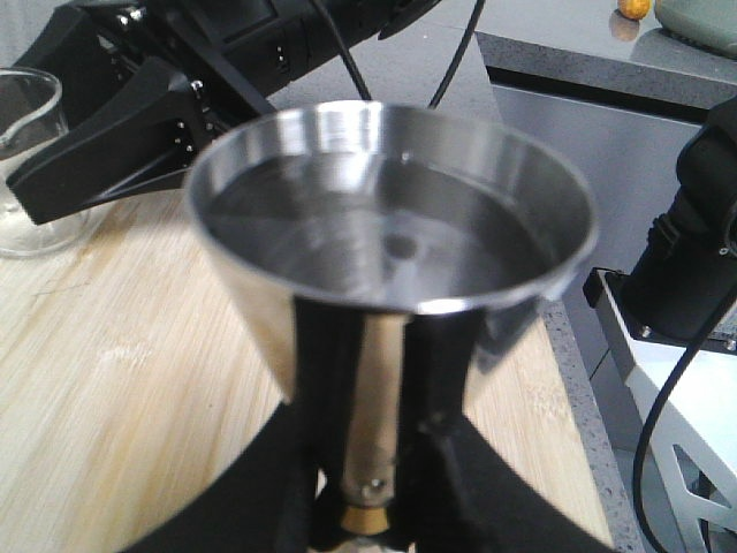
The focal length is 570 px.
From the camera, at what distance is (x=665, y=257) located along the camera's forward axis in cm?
42.6

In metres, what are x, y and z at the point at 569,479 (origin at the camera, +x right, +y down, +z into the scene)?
(0.069, 0.079, 0.199)

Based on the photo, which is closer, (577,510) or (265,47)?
(577,510)

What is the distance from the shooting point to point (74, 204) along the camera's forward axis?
22.1 cm

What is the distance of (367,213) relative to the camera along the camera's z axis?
3.55 inches

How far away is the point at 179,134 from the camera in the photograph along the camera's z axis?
23.7 centimetres

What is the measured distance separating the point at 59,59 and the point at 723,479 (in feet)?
1.449

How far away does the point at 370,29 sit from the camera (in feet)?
1.004

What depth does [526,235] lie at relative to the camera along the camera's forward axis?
0.084 meters

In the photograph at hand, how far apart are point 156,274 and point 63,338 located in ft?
0.149

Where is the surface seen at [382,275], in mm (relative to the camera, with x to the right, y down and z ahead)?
(2, 4, 88)

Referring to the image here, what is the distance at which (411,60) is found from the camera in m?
0.594

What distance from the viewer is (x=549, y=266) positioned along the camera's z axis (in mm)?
80

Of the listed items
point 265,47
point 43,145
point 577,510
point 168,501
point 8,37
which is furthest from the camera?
point 8,37

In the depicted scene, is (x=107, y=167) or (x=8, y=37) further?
(x=8, y=37)

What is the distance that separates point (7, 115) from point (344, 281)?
0.688 feet

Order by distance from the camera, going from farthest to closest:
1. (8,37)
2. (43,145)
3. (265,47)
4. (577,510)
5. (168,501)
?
(8,37), (265,47), (43,145), (577,510), (168,501)

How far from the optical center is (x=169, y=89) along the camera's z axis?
21.2cm

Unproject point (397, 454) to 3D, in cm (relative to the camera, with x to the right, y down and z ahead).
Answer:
(0.4, 2.5, 7.2)

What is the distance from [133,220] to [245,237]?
8.19 inches

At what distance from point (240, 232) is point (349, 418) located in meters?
0.031

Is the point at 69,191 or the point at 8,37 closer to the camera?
the point at 69,191

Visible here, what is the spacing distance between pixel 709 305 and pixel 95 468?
416 mm
